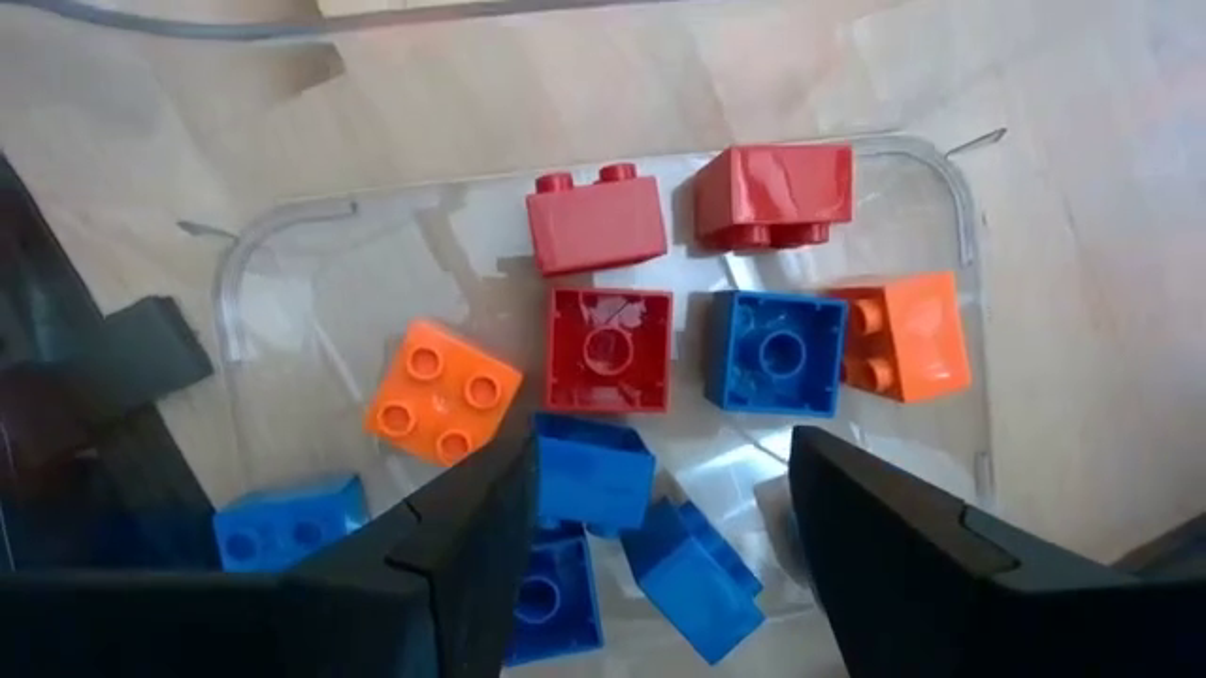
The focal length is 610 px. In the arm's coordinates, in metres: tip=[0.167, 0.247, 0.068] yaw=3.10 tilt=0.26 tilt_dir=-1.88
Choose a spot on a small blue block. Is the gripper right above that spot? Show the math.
Small blue block: pixel (777, 332)
Where the gripper would land: (633, 391)
Gap right in the image: about 0.039 m
Gap up in the image: about 0.015 m
Image right, in the arm's axes = (cos(yaw), sin(yaw)) = (cos(3.10), sin(3.10)) = (-0.999, 0.042)
Image up, in the arm's axes = (-sin(yaw), cos(yaw)) = (-0.042, -0.999)
Move = gap right * image right + gap up * image up = 0.039 * (-0.999, 0.042) + 0.015 * (-0.042, -0.999) = (-0.040, -0.013) m
Goal = tip + move = (0.167, 0.247) + (-0.040, -0.013) = (0.127, 0.234) m
Distance to move = sqrt((-0.040)^2 + (-0.013)^2) = 0.042 m
Lined up (within 0.02 m)? 0.042 >= 0.02, so no
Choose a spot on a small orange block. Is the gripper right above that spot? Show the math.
Small orange block: pixel (445, 394)
Where the gripper would land: (633, 391)
Gap right in the image: about -0.049 m
Gap up in the image: about -0.001 m
Image right, in the arm's axes = (cos(yaw), sin(yaw)) = (cos(3.10), sin(3.10)) = (-0.999, 0.042)
Image up, in the arm's axes = (-sin(yaw), cos(yaw)) = (-0.042, -0.999)
Move = gap right * image right + gap up * image up = -0.049 * (-0.999, 0.042) + (-0.001) * (-0.042, -0.999) = (0.049, -0.001) m
Goal = tip + move = (0.167, 0.247) + (0.049, -0.001) = (0.216, 0.246) m
Distance to move = sqrt(0.049^2 + (-0.001)^2) = 0.049 m
Lined up (within 0.02 m)? 0.049 >= 0.02, so no
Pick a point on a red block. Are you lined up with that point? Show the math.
Red block: pixel (609, 322)
Where the gripper would land: (633, 391)
Gap right in the image: about -0.007 m
Gap up in the image: about 0.018 m
Image right, in the arm's axes = (cos(yaw), sin(yaw)) = (cos(3.10), sin(3.10)) = (-0.999, 0.042)
Image up, in the arm's axes = (-sin(yaw), cos(yaw)) = (-0.042, -0.999)
Move = gap right * image right + gap up * image up = -0.007 * (-0.999, 0.042) + 0.018 * (-0.042, -0.999) = (0.006, -0.018) m
Goal = tip + move = (0.167, 0.247) + (0.006, -0.018) = (0.173, 0.229) m
Distance to move = sqrt(0.006^2 + (-0.018)^2) = 0.019 m
Lined up (within 0.02 m)? 0.019 < 0.02, so yes
